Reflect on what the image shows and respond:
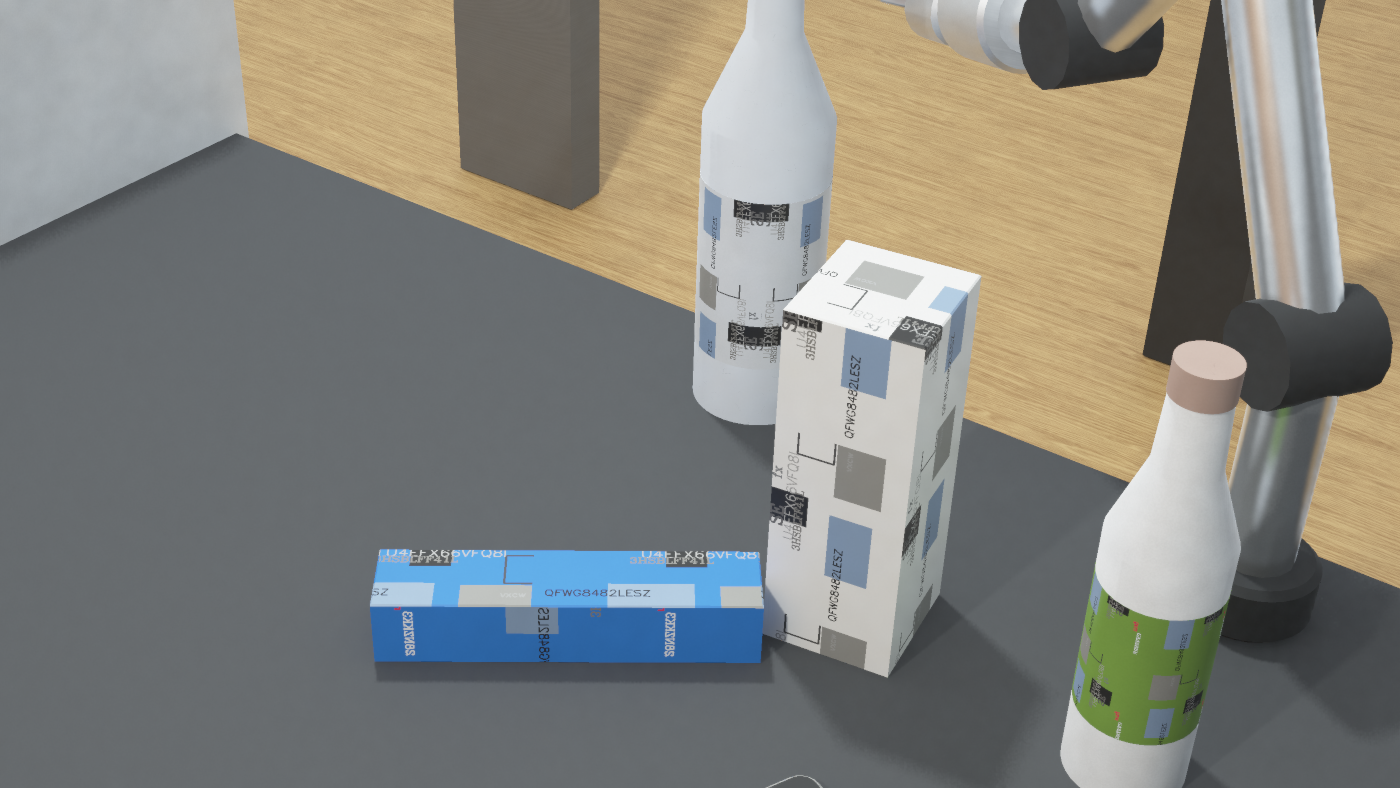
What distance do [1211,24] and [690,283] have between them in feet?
2.510

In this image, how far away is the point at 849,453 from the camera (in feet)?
2.954

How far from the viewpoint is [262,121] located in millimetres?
2943

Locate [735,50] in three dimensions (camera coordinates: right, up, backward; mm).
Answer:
(20, 189, -1047)

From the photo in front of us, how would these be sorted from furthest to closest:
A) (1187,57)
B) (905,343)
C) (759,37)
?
(1187,57) → (759,37) → (905,343)

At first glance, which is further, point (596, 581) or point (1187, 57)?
point (1187, 57)

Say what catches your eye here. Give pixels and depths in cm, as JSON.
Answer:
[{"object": "bottle", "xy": [1160, 589], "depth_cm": 82.2}]

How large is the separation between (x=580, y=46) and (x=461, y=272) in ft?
4.551

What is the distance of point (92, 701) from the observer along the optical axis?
36.64 inches

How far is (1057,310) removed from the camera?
8.365 ft

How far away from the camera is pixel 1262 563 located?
97.8 centimetres

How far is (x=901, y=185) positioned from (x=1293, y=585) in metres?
1.899

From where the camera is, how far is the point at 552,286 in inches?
49.97

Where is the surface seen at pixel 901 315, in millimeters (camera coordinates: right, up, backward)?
(92, 36, -873)

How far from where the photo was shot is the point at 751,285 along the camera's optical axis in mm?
1089

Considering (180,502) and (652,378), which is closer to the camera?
(180,502)

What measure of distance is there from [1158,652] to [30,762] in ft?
1.718

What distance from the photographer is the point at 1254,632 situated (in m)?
0.984
